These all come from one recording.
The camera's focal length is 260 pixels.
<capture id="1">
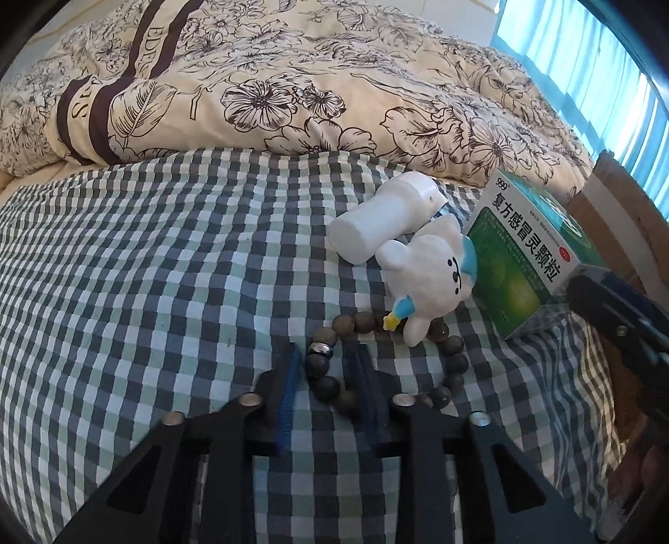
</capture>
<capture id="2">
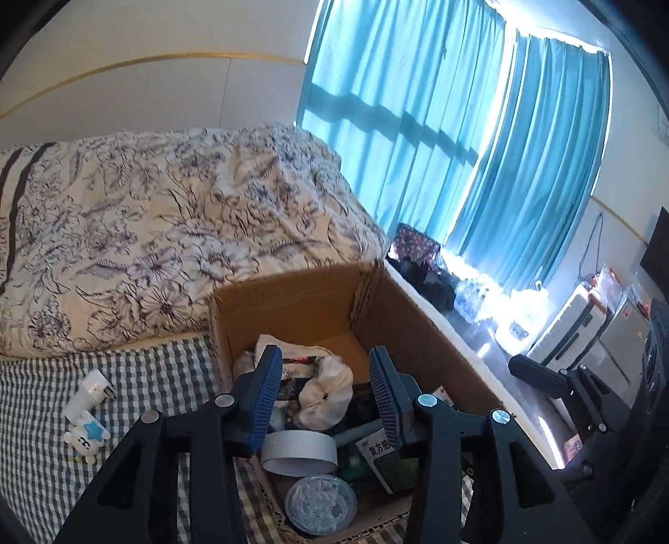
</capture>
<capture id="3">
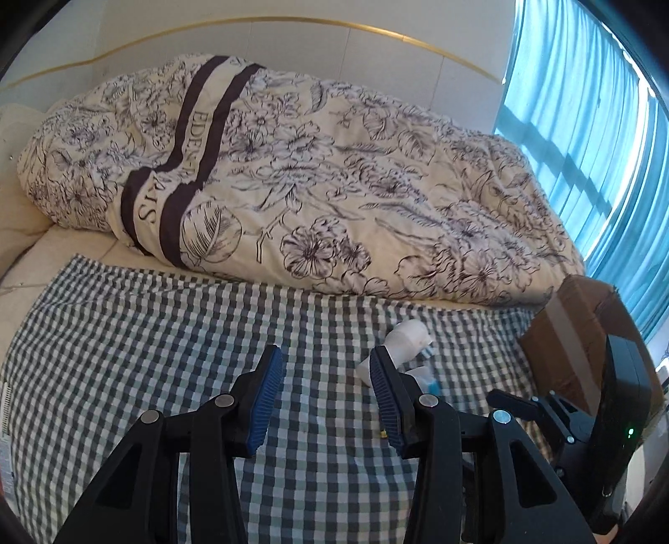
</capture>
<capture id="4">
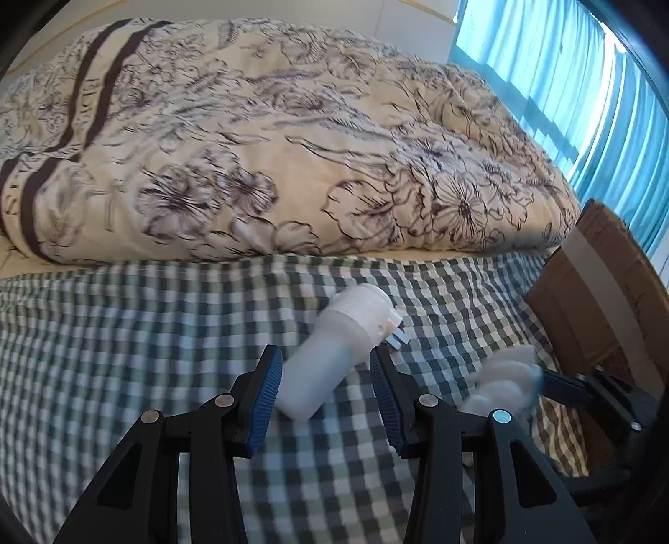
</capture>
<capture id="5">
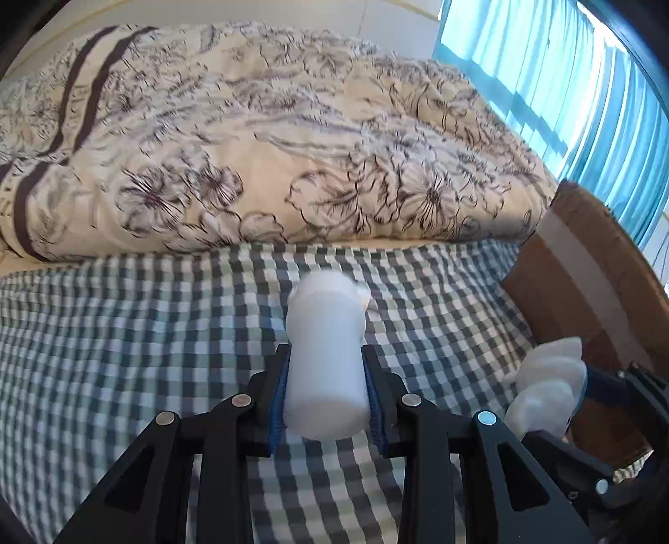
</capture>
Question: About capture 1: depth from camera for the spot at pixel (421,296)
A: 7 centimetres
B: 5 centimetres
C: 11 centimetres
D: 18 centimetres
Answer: C

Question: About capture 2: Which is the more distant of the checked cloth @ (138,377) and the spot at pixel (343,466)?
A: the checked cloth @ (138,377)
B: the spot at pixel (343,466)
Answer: A

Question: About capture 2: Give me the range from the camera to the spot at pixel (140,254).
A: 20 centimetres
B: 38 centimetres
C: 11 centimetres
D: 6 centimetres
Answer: B

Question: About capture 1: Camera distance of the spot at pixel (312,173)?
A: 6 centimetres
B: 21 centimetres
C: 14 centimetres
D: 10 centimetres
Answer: B

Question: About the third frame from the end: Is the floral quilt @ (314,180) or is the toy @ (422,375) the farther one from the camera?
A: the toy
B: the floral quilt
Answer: B

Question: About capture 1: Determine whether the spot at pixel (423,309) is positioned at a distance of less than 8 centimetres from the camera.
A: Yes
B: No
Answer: B

